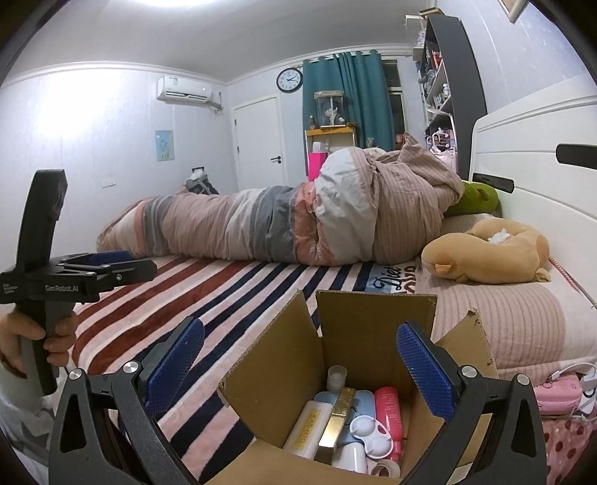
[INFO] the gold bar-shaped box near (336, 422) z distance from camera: 20 centimetres
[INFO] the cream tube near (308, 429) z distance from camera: 20 centimetres
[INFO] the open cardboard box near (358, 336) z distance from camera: 24 centimetres
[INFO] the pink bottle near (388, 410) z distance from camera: 21 centimetres
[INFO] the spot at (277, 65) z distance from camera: 258 centimetres
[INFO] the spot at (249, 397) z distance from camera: 16 centimetres
